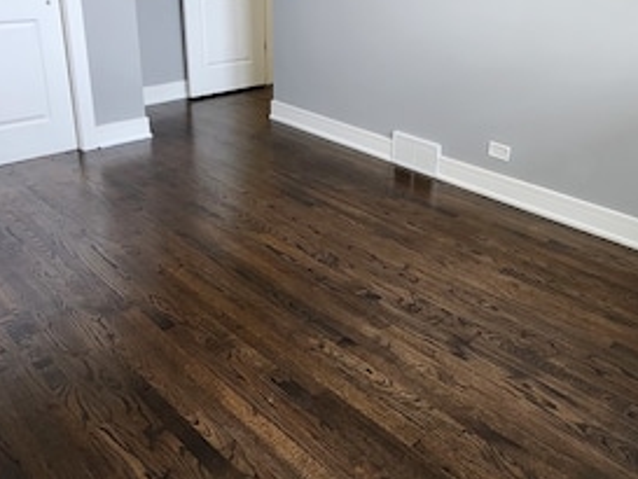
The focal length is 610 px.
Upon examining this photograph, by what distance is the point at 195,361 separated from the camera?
2.20m

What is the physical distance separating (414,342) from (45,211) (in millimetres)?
2072

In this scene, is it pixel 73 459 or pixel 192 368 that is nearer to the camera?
pixel 73 459

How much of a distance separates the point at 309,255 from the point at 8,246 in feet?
4.57

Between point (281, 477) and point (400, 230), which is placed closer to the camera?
point (281, 477)

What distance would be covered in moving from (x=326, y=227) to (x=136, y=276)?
945 mm

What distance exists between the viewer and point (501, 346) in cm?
228

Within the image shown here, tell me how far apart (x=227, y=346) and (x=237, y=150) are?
2.09m

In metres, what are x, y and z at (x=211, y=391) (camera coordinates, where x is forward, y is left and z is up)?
(2.07, 0.34, -0.47)

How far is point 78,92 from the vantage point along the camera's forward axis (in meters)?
3.88

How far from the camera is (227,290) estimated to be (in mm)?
2582

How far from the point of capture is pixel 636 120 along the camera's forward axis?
272 centimetres

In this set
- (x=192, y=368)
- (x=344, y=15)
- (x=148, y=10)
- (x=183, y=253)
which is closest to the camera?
(x=192, y=368)

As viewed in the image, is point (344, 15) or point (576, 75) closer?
point (576, 75)

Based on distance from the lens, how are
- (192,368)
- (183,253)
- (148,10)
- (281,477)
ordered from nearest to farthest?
1. (281,477)
2. (192,368)
3. (183,253)
4. (148,10)

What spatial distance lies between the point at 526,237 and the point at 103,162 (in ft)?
8.49

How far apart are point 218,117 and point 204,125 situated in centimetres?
21

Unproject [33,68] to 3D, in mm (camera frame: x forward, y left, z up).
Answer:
(3684, 1736, 1069)

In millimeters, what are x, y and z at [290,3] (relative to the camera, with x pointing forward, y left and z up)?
(4202, 197, 1729)

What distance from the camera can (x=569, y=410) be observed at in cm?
200

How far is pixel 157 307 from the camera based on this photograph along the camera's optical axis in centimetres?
248

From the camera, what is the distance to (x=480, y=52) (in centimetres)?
322

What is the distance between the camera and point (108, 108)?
13.4ft
